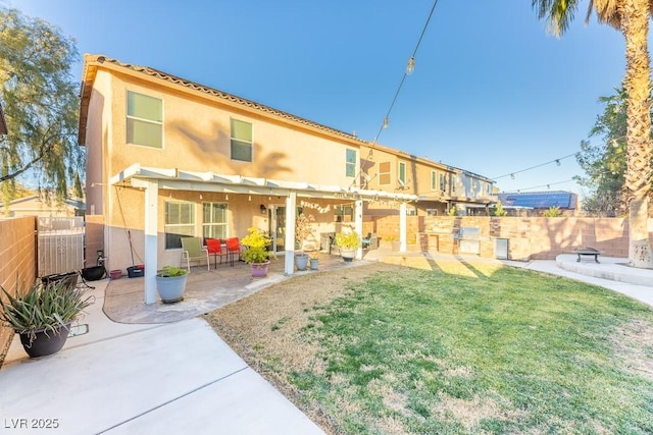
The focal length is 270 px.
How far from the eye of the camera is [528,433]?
2.41 meters

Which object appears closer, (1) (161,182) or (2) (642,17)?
(1) (161,182)

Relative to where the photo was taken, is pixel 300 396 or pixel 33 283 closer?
pixel 300 396

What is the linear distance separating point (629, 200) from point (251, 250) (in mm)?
12052

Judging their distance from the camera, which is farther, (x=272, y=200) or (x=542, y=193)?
(x=542, y=193)

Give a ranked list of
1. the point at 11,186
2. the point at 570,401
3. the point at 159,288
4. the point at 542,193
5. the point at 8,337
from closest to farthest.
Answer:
1. the point at 570,401
2. the point at 8,337
3. the point at 159,288
4. the point at 11,186
5. the point at 542,193

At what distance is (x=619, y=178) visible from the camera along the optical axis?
14.8 metres

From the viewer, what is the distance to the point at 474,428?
2457 millimetres

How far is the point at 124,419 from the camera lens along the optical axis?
2.54 m

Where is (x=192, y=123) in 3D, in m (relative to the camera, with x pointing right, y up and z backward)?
(-4.48, 3.14, -9.03)

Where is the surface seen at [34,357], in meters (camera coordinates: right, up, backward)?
(-3.88, -1.85, -3.59)

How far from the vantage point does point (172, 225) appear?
8.91 meters

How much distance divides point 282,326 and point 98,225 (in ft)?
24.0

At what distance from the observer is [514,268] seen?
10.1 m

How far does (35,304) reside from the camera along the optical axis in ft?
11.9

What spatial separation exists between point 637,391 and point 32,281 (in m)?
10.9

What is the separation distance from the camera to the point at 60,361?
11.6ft

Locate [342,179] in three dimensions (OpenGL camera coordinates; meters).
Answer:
(0.84, 2.00, -14.32)

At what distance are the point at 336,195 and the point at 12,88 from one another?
536 inches

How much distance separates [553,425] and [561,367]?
136 cm

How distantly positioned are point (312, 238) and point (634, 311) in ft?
36.7

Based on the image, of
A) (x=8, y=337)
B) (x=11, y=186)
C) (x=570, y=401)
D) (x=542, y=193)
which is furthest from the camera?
(x=542, y=193)

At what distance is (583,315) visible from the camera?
5305 millimetres
